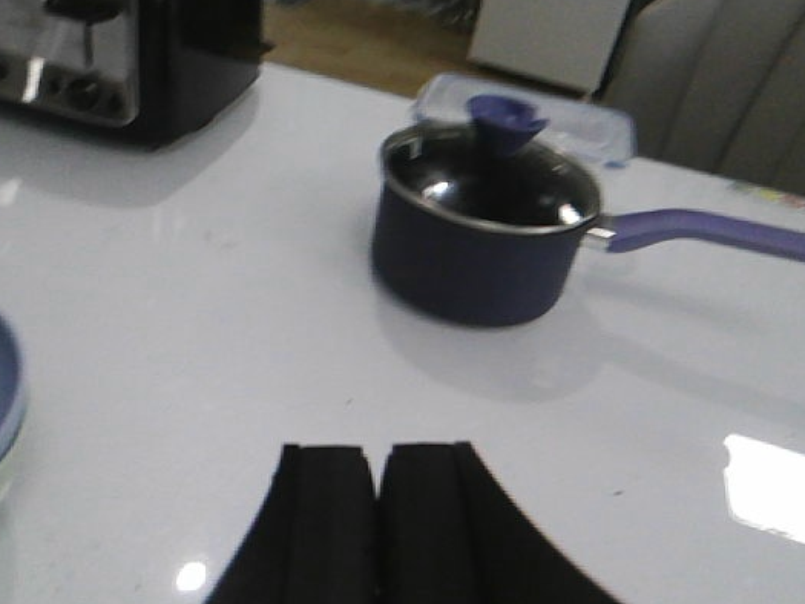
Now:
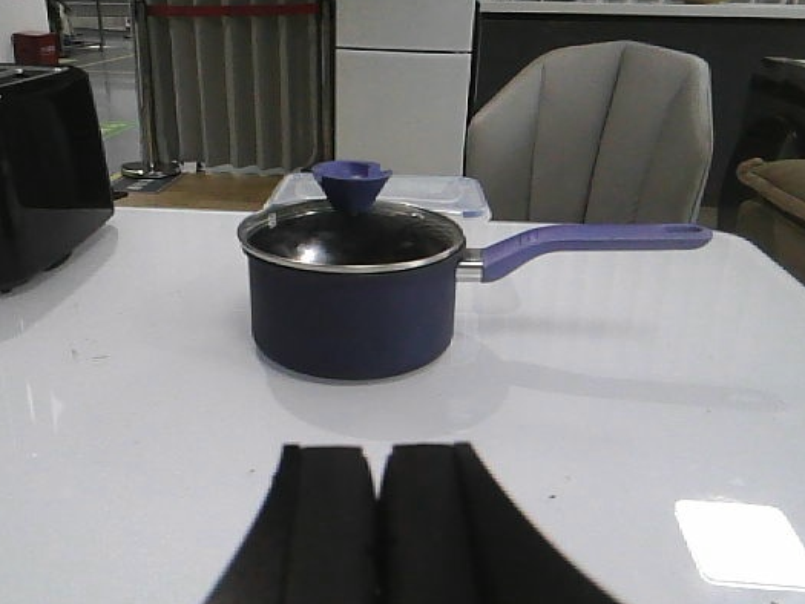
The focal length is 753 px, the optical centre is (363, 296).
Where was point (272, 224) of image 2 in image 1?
[416, 152]
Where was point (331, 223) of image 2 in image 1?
[475, 166]
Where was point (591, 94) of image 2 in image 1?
[782, 8]
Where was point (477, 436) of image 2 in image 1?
[556, 413]
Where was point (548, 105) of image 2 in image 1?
[731, 10]
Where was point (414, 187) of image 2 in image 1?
[565, 118]
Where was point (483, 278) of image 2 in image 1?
[609, 248]
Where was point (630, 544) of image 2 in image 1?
[678, 559]
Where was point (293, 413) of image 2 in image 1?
[394, 345]
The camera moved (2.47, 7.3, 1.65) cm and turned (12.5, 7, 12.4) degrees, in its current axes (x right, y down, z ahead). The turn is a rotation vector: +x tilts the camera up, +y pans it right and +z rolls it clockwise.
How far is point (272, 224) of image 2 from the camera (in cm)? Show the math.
Same point in image 1: (416, 152)
Lens distortion: small
Corrected for the turn = (416, 152) rotated by (-12.5, -7, -12.4) degrees = (310, 319)
Parallax in y = 319 - 224 = 95 px
Pixels from centre = 319 - 296 = 23 px
Depth = (focal length × move down - pixels from centre × move ahead) / parallax = (753 × 7.3 - 23 × 1.65) / 95 = (5496.9 - 37.95) / 95 = 5458.95 / 95 = 57.5 cm
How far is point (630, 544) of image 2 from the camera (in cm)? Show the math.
Same point in image 1: (678, 559)
Lens distortion: small
Corrected for the turn = (678, 559) rotated by (-12.5, -7, -12.4) degrees = (668, 671)
Parallax in y = 671 - 544 = 127 px
Pixels from centre = 671 - 296 = 375 px
Depth = (focal length × move down - pixels from centre × move ahead) / parallax = (753 × 7.3 - 375 × 1.65) / 127 = (5496.9 - 618.75) / 127 = 4878.15 / 127 = 38.4 cm
